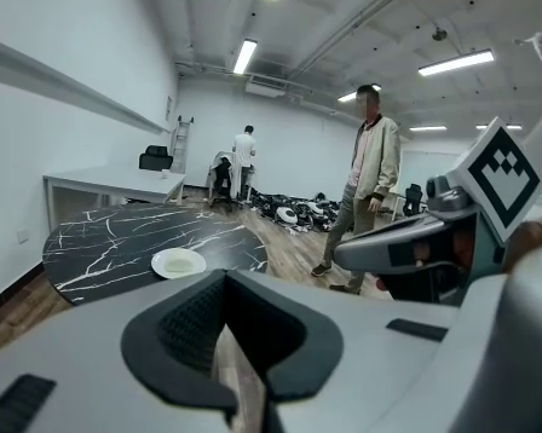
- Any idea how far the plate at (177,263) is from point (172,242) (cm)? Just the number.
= 13.2
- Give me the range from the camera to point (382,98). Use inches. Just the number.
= 172.8
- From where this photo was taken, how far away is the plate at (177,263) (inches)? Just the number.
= 18.5
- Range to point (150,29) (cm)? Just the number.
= 129.2
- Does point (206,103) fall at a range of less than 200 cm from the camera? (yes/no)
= No.
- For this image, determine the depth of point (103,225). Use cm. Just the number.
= 50.6
